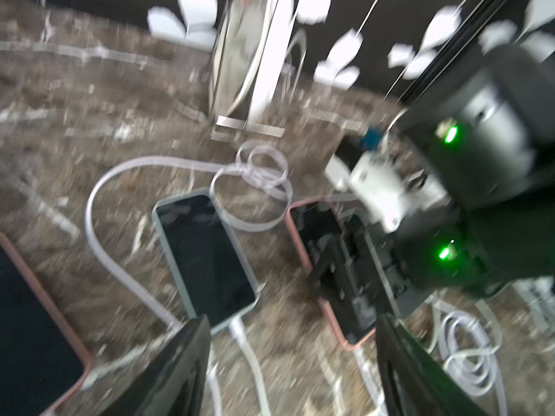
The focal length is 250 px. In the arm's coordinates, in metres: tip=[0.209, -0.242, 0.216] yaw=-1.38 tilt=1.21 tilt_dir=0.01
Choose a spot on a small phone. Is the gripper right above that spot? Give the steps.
Small phone: at (212, 272)
Going straight down, the gripper lands at: (199, 376)
Gap right in the picture: about -0.007 m, after correcting for the viewing angle (in raw pixels, the point is right of the landing spot)
Gap up in the picture: about 0.088 m
Picture right, in the arm's axes = (cos(yaw), sin(yaw)) = (cos(-1.38), sin(-1.38)) = (0.190, -0.982)
Picture up, in the arm's axes = (-sin(yaw), cos(yaw)) = (0.982, 0.190)
Move = gap right * picture right + gap up * picture up = -0.007 * (0.190, -0.982) + 0.088 * (0.982, 0.190) = (0.085, 0.024) m
Target = tip + move = (0.209, -0.242) + (0.085, 0.024) = (0.294, -0.218) m
Distance to move = sqrt(0.085^2 + 0.024^2) = 0.088 m
Lined up (within 0.02 m)? 0.088 >= 0.02, so no
